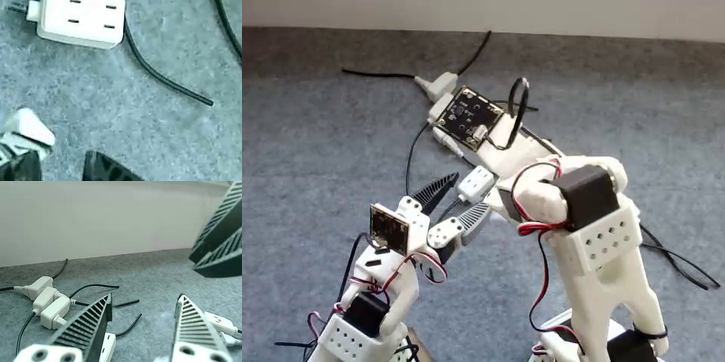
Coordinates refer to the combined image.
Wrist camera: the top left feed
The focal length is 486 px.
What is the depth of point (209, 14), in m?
0.326
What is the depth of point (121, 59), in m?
0.310
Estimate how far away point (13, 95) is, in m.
0.292
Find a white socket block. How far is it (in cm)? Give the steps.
Location: (80, 16)
Edge pixels: (26, 9), (123, 23)
Span in the image = sqrt((123 - 26)^2 + (23 - 9)^2) = 98 px
Real span: about 5.7 cm
Depth = focal length * real span / span in the image = 486 * 5.7 / 98 = 28.3 cm
